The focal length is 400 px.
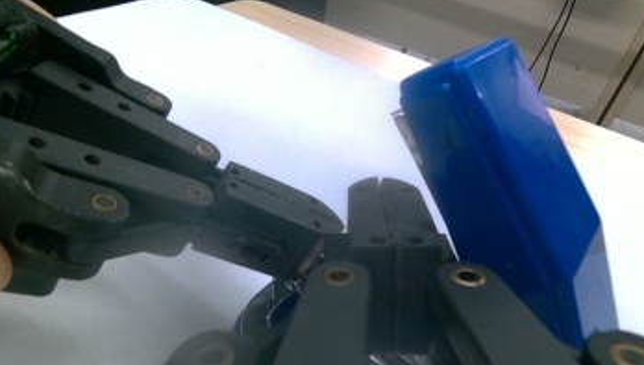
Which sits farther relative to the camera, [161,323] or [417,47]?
[417,47]

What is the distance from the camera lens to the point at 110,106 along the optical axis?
0.110m

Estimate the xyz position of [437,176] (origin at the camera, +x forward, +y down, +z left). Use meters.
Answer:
(0.069, -0.001, -0.020)

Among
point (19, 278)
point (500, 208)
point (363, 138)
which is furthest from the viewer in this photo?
point (363, 138)

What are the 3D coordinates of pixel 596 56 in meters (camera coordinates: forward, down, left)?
(1.107, -0.362, -0.791)

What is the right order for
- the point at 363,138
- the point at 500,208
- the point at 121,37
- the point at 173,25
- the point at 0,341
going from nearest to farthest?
the point at 500,208, the point at 0,341, the point at 363,138, the point at 121,37, the point at 173,25

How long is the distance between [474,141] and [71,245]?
0.080 meters

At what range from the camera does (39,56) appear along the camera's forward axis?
4.43 inches

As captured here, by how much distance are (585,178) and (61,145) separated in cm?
25.3

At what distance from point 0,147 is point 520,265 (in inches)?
3.79

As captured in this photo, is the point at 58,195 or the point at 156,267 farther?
the point at 156,267

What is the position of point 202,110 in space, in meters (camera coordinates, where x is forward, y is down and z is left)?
(0.260, -0.046, 0.075)

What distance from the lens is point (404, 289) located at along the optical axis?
6.8 centimetres

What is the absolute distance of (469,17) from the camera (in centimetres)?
122.9

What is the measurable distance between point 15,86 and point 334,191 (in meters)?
0.137

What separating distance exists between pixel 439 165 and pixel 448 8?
1359mm

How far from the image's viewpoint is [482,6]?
119.3 cm

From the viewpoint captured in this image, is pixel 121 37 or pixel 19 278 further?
pixel 121 37

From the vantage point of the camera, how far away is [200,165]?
0.117 metres

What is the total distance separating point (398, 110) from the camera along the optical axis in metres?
0.274

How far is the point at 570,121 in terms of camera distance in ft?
1.062

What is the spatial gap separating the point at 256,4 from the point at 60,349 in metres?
0.433

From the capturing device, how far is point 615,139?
12.06 inches
